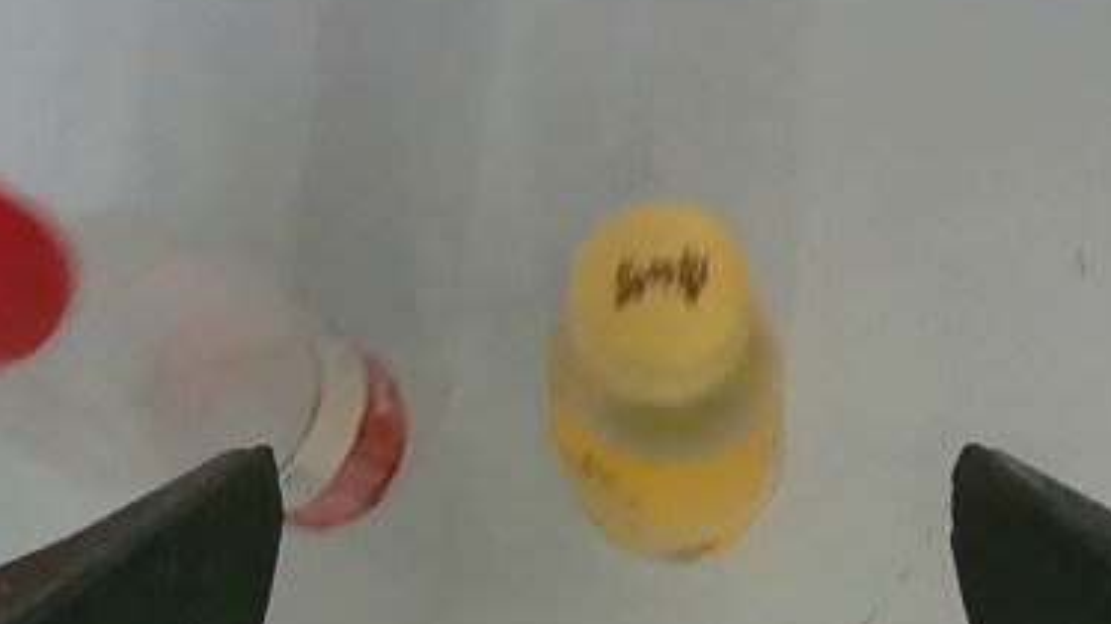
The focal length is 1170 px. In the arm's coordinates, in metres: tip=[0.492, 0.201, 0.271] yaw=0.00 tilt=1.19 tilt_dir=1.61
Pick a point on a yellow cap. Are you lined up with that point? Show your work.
Yellow cap: pixel (655, 289)
Where the gripper would land, going straight down: (682, 613)
Error right in the picture ≈ 0.005 m (measured parallel to the ground, though from here the point appears left of the landing spot)
Error up in the picture ≈ 0.035 m
Picture right, in the arm's axes = (cos(yaw), sin(yaw)) = (cos(0.00), sin(0.00)) = (1.000, 0.000)
Picture up, in the arm's axes = (-sin(yaw), cos(yaw)) = (0.000, 1.000)
Move = error right × picture right + error up × picture up = 0.005 × (1.000, 0.000) + 0.035 × (0.000, 1.000) = (0.005, 0.035) m
New position = tip + move = (0.492, 0.201) + (0.005, 0.035) = (0.497, 0.236) m
Distance to move = √(0.005² + 0.035²) = 0.035 m
Lined up (within 0.02 m)? 0.035 ≥ 0.02, so no
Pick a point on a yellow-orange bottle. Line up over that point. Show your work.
Yellow-orange bottle: pixel (660, 352)
Where the gripper would land, going straight down: (682, 613)
Error right in the picture ≈ 0.005 m
Error up in the picture ≈ 0.026 m
Picture right, in the arm's axes = (cos(yaw), sin(yaw)) = (cos(0.00), sin(0.00)) = (1.000, 0.000)
Picture up, in the arm's axes = (-sin(yaw), cos(yaw)) = (0.000, 1.000)
Move = error right × picture right + error up × picture up = 0.005 × (1.000, 0.000) + 0.026 × (0.000, 1.000) = (0.005, 0.026) m
New position = tip + move = (0.492, 0.201) + (0.005, 0.026) = (0.497, 0.227) m
Distance to move = √(0.005² + 0.026²) = 0.026 m
Lined up to begin with (within 0.02 m)? 0.026 ≥ 0.02, so no
